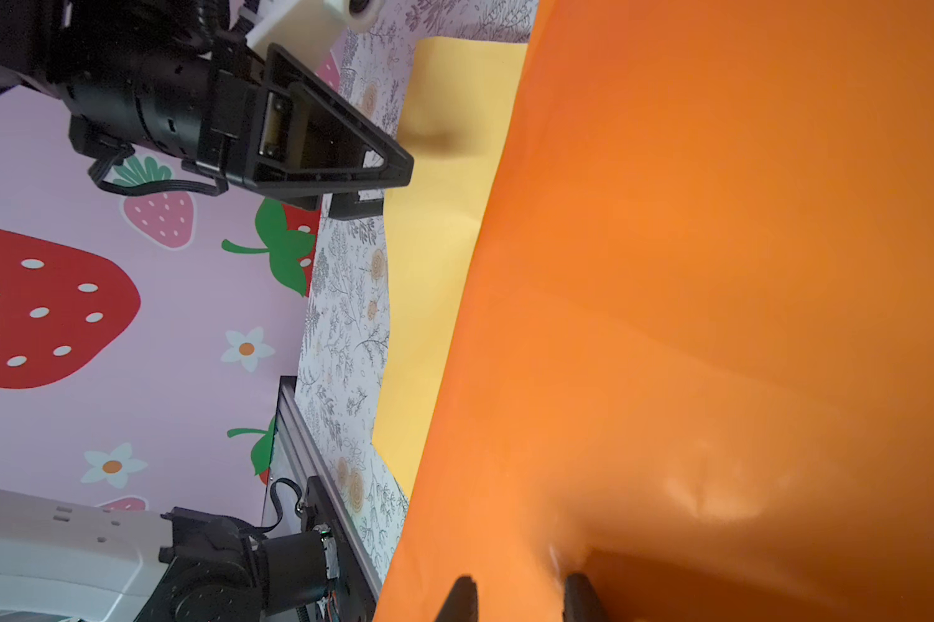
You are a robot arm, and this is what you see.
Operator: Compute the displacement from the fingertips to the paper near (456, 117) in the end-effector frame. I need it in cm. Digits only. Use signs: + is right and up and forward.
Robot: [-4.1, +10.0, +21.6]
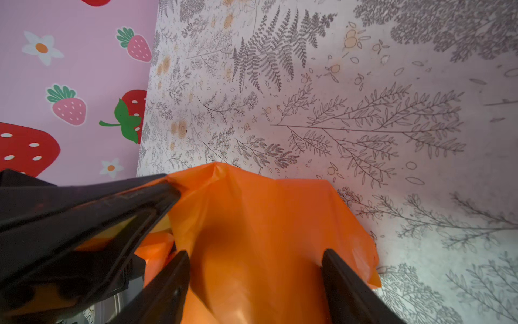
Operator: Compute the displacement from the fingertips to the grey floral covering near (365, 95) in the end-effector frame. I need it in cm. Digits only. Count right and up and forward as positive.
Robot: [+10.1, +6.2, +11.3]
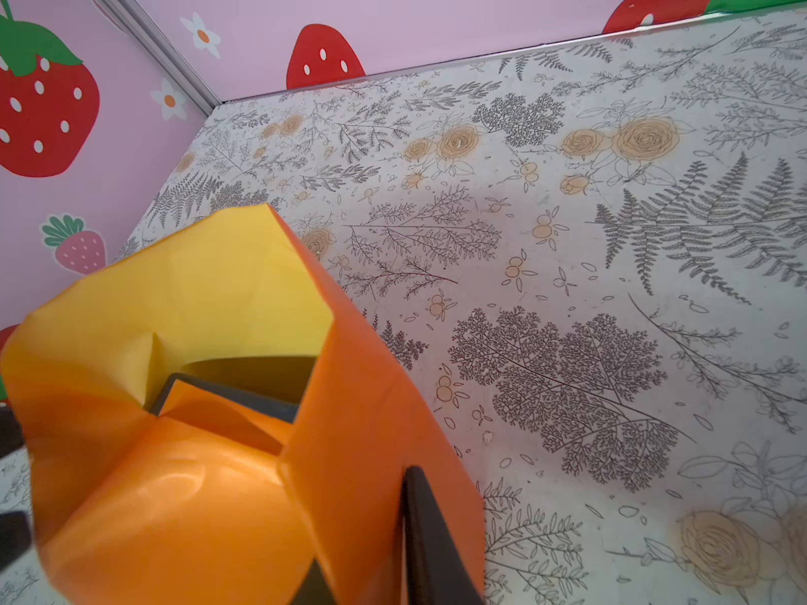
Operator: Compute the displacement from the fingertips to the grey floral covering near (589, 221) in the end-effector frame. I need it in cm. Digits only. Use signs: + is right and up and forward.
Robot: [+14.4, +2.4, +18.0]
